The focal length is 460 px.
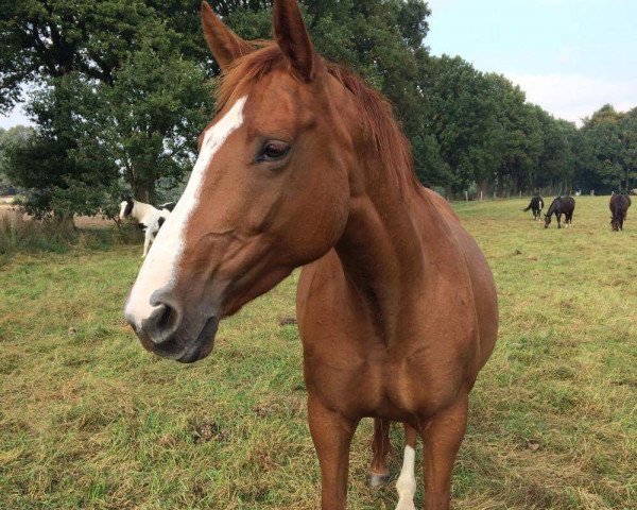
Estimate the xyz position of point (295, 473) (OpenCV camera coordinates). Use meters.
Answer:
(-0.15, 1.44, 3.02)

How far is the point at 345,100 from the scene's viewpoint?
4.99 feet

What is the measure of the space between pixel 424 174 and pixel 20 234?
89.6 ft

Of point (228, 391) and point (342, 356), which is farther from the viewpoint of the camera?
point (228, 391)

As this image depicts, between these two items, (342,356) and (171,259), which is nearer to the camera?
(171,259)

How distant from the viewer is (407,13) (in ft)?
83.4

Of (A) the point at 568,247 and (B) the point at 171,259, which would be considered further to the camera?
(A) the point at 568,247

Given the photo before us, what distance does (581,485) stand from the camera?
292 centimetres

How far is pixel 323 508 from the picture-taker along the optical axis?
213 centimetres

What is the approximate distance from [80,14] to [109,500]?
48.5 ft

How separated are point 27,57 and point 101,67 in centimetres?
233

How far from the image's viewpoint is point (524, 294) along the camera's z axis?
7625 mm

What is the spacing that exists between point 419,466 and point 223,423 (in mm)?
1532

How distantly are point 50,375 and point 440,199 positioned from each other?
13.1ft

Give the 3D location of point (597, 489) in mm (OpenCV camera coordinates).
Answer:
(1759, 1478, 2893)

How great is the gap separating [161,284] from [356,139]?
78 centimetres

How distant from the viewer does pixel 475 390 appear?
165 inches

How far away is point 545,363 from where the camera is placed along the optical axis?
4773 mm

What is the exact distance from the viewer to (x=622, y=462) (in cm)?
315

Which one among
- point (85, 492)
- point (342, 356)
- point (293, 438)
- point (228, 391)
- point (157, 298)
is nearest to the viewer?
point (157, 298)

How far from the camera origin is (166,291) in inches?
46.4

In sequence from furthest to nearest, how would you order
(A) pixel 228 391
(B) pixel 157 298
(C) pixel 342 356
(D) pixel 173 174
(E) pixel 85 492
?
1. (D) pixel 173 174
2. (A) pixel 228 391
3. (E) pixel 85 492
4. (C) pixel 342 356
5. (B) pixel 157 298

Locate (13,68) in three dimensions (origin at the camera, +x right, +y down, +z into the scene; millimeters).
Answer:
(-10518, -6421, 15789)
